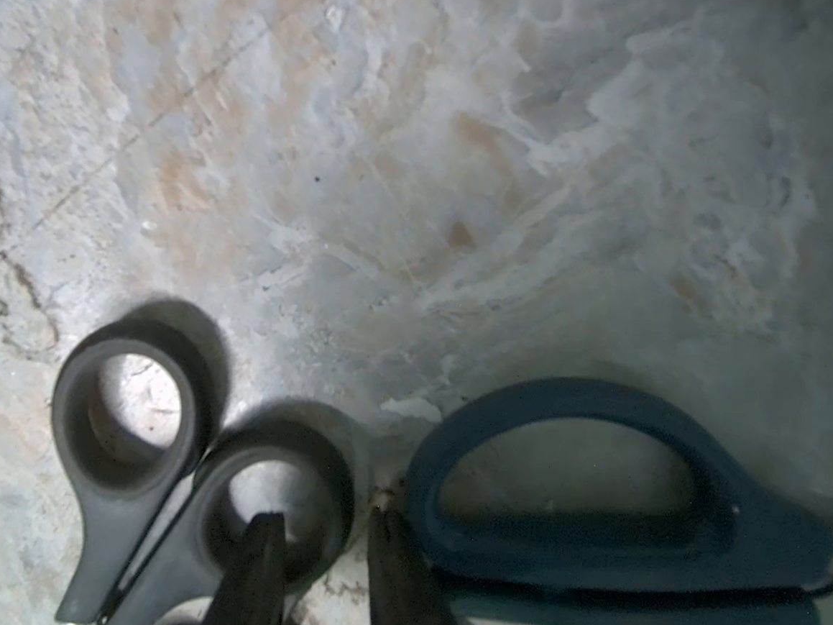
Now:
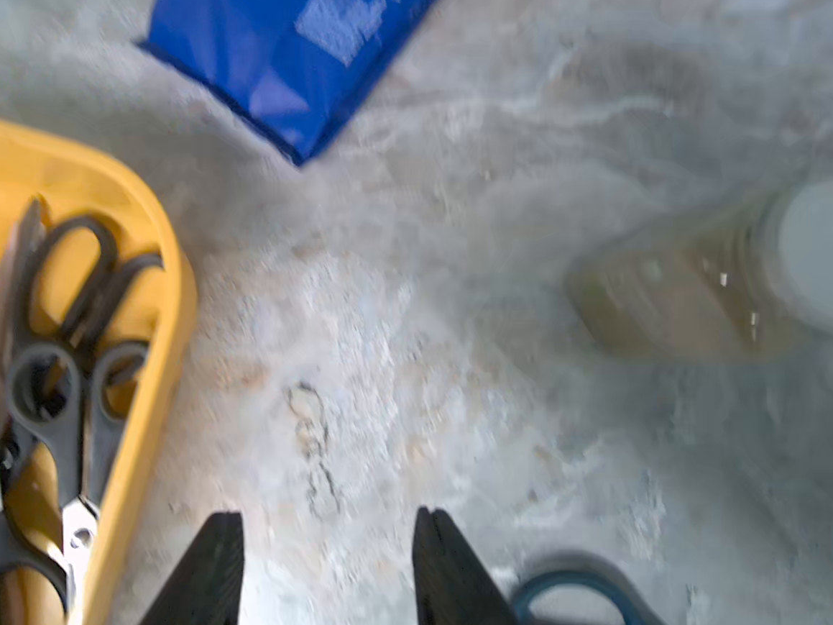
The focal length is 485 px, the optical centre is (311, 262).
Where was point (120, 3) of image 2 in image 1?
out of view
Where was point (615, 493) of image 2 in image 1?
[676, 191]
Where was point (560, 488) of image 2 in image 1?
[529, 207]
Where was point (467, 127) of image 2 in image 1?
out of view
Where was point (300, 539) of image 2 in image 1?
[3, 396]
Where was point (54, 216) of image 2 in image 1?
out of view
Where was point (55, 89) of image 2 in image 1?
out of view
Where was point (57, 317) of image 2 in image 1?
out of view
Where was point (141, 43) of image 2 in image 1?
out of view
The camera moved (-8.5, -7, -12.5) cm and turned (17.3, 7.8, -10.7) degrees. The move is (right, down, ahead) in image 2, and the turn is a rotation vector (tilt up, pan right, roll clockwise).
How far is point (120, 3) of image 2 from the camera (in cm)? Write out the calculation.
In image 1: out of view, so can't triangulate
Depth by eye: about 24.6 cm
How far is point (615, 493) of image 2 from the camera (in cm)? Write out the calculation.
In image 1: (676, 191)
Lens distortion: small, but non-square pixels can throw off triangulation
Depth by eye: about 21.5 cm
